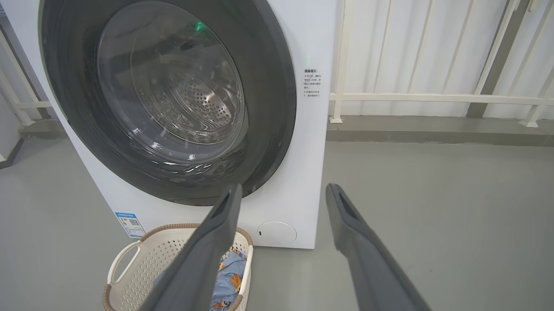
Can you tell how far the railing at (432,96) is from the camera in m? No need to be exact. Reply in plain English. From where the picture was taken, the railing at (432,96) is about 1.10 m away.
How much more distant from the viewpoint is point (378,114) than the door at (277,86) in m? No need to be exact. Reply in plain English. The distance from the camera to point (378,114) minus the distance to the door at (277,86) comes out to 0.99 m.
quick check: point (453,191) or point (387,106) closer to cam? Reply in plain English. Point (453,191) and point (387,106) differ in depth, and the closer of them is point (453,191).
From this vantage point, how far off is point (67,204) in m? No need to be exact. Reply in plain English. Point (67,204) has a depth from the camera of 0.81 m.
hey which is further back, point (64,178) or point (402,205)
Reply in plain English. Seen from the camera, of point (64,178) and point (402,205) the further one is point (64,178).
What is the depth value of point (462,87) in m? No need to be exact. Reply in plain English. Point (462,87) is at a depth of 1.12 m.
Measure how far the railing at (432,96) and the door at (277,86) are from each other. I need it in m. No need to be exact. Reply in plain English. The direct distance between the railing at (432,96) and the door at (277,86) works out to 1.15 m.
